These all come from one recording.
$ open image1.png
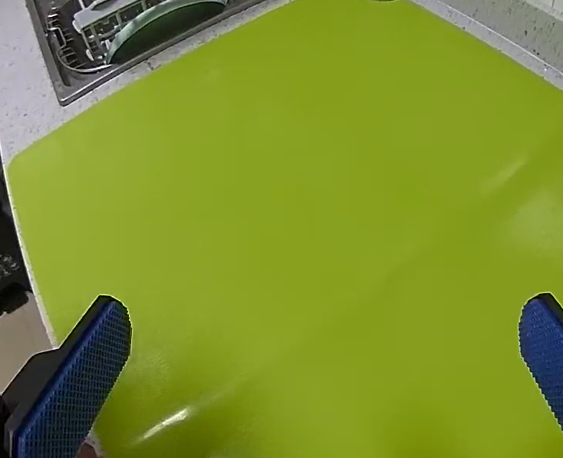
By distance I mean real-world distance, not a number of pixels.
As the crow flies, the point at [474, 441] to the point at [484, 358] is 0.057m.
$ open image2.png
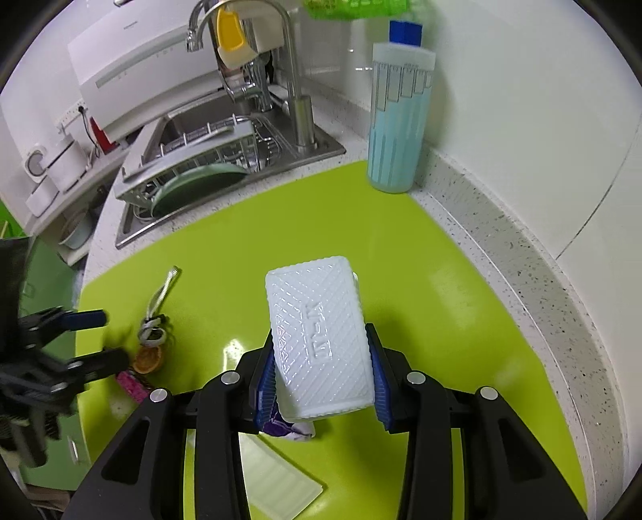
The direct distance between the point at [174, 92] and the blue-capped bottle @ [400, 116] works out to 0.952m.
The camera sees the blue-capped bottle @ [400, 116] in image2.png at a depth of 0.203m.
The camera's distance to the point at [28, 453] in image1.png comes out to 0.066m.
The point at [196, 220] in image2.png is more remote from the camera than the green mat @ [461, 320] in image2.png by 0.095m.
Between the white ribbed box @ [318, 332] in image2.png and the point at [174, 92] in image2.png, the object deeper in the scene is the point at [174, 92] in image2.png.
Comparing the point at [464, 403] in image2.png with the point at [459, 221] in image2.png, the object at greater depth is the point at [459, 221] in image2.png.
